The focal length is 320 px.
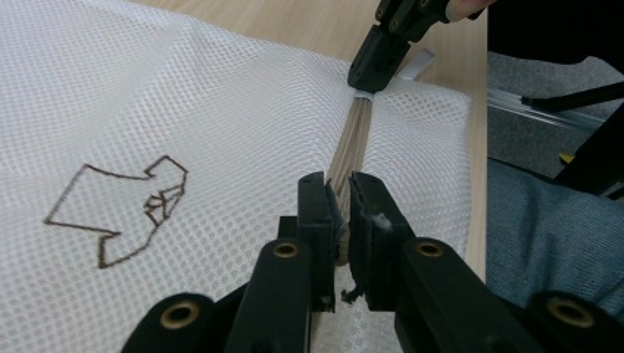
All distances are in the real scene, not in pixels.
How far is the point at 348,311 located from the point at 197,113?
14.6cm

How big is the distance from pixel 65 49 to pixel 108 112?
0.229 feet

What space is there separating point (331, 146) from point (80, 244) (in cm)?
14.4

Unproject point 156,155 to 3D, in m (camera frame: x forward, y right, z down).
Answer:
(0.184, -0.090, -0.012)

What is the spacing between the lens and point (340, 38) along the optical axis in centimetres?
25.6

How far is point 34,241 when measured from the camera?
15.3 cm

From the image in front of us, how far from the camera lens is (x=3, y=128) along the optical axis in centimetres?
18.1

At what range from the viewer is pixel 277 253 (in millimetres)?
71

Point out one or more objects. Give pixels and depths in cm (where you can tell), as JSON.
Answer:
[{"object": "garment", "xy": [122, 214], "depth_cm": 16.5}, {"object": "white mesh laundry bag", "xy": [183, 111]}]

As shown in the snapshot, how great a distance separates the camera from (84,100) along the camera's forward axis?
19.7 centimetres

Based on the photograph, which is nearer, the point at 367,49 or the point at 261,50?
the point at 367,49

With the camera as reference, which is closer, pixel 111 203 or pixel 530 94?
pixel 111 203

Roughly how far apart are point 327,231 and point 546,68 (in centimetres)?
177.0

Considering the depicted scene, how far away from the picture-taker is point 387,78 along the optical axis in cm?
21.3

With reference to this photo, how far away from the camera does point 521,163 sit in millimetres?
1117

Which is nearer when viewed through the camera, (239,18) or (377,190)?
(377,190)

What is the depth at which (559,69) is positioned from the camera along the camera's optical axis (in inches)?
56.04

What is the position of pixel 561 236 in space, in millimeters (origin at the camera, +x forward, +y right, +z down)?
(234, 184, 44)
